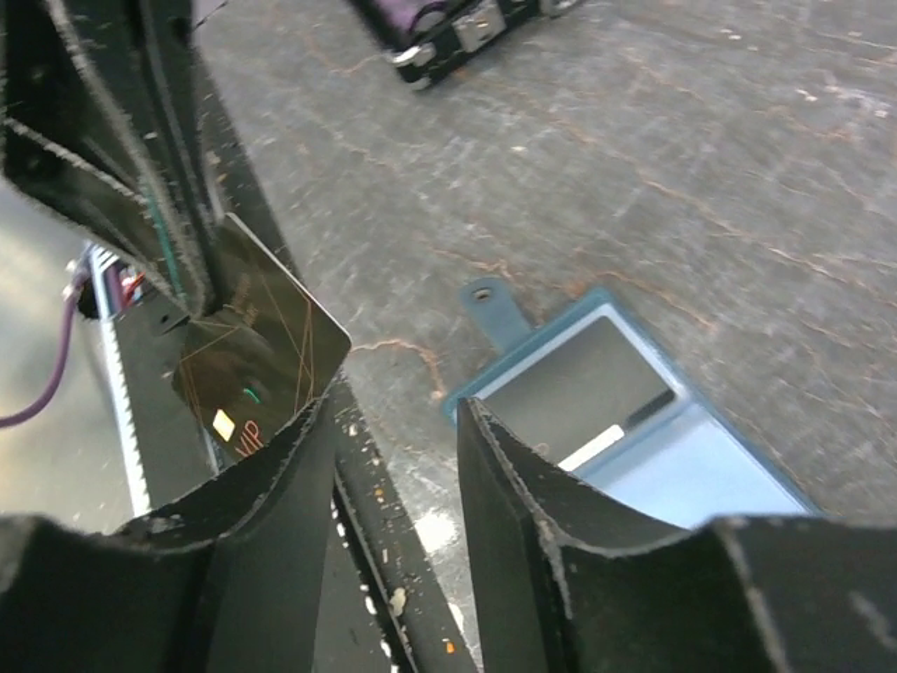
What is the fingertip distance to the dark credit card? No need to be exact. 52mm
